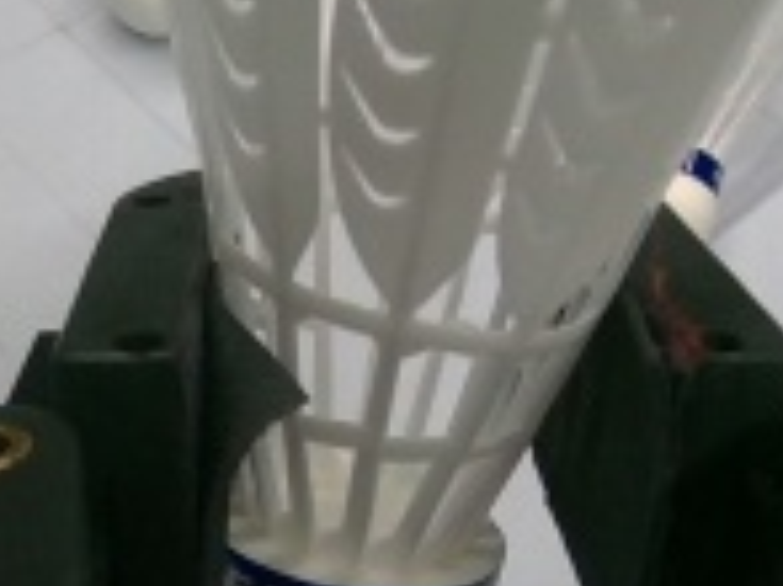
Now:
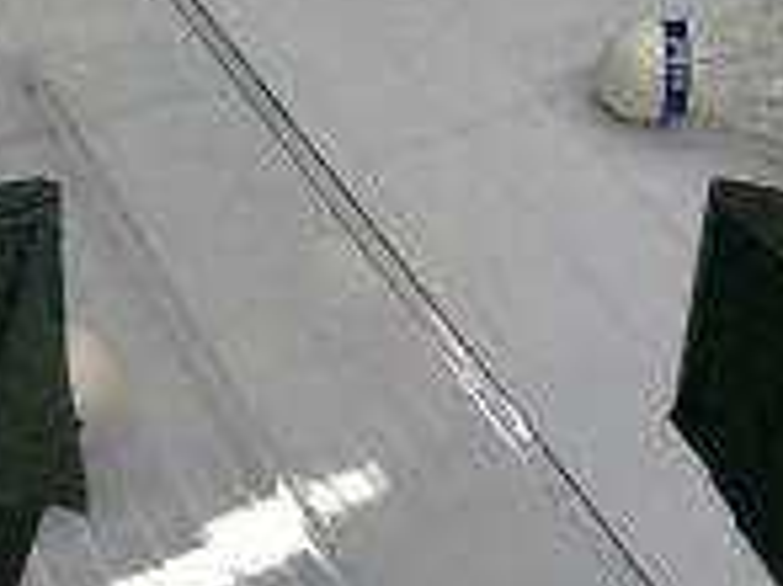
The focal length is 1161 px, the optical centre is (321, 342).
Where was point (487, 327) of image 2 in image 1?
out of view
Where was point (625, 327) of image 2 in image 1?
hidden
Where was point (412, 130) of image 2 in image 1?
out of view
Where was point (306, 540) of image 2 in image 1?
out of view
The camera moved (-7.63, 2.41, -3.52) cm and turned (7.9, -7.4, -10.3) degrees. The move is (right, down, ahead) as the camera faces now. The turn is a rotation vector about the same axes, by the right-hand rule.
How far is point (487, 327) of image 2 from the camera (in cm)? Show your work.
In image 1: out of view, so can't triangulate
Depth by eye: about 26.4 cm
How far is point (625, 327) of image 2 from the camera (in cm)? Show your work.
In image 1: hidden, so can't triangulate
Depth by eye: about 27.0 cm
